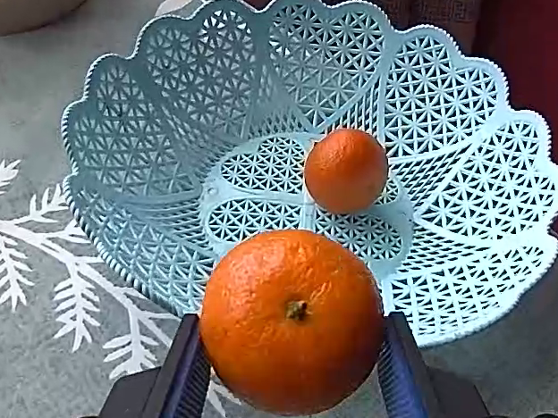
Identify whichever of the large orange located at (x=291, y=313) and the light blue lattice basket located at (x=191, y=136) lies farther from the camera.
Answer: The light blue lattice basket
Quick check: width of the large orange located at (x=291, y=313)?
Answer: About 3.8 cm
